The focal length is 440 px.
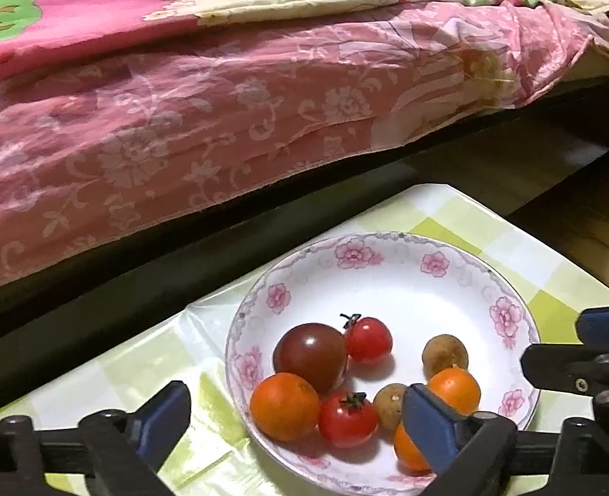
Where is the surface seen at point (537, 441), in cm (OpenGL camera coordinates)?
(5.7, -4.6, -8.8)

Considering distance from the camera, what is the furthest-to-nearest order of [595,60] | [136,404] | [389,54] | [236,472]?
[595,60] > [389,54] > [136,404] > [236,472]

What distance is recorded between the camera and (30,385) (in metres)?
0.25

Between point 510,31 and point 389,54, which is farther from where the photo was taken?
point 510,31

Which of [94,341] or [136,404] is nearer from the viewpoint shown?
[136,404]

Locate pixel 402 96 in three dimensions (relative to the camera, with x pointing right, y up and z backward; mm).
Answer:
(84, 131, -354)

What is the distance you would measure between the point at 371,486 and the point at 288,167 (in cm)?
22.4

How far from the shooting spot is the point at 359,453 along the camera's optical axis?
0.698ft

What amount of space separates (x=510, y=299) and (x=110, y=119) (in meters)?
0.28

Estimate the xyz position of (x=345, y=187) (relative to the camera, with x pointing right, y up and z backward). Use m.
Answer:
(0.033, 0.049, -0.352)

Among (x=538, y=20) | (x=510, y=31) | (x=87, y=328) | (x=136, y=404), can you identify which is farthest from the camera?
(x=538, y=20)

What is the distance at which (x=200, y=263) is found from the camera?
30.3cm

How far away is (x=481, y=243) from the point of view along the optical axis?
0.34 meters

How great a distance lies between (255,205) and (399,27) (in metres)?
0.21

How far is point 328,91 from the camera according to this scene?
31.6 centimetres

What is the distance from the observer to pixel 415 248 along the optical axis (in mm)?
301

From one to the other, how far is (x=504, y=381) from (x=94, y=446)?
0.735 feet

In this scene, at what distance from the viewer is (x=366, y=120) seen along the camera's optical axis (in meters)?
0.34

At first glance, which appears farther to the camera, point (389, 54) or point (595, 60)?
point (595, 60)

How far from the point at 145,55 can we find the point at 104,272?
0.489ft

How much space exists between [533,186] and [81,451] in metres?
0.64

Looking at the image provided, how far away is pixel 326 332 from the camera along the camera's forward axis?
235 mm

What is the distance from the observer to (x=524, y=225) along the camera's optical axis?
2.713 ft
